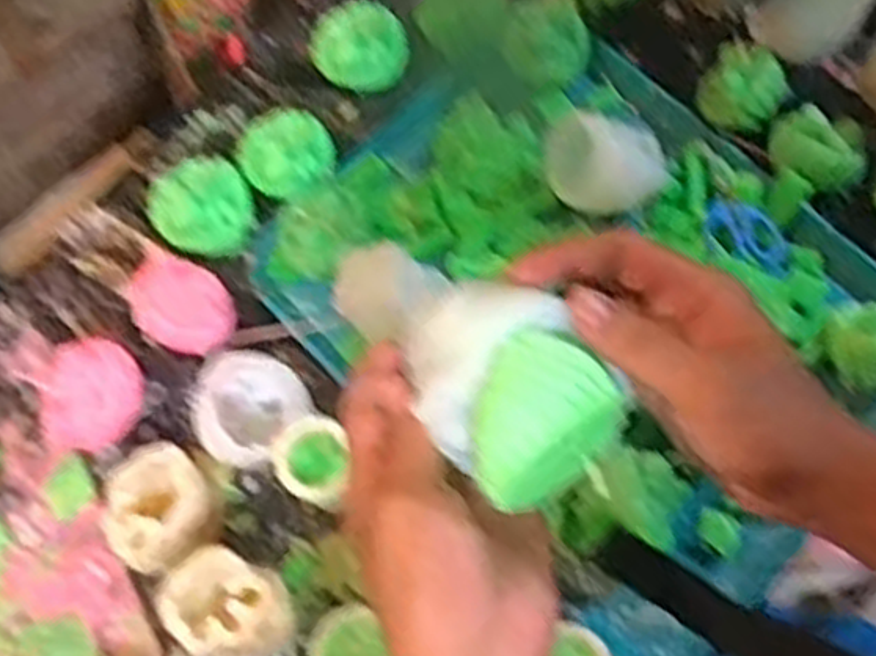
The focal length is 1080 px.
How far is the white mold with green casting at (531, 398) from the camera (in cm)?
42.7
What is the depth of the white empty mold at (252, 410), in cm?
75.1
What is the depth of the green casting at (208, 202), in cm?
81.4
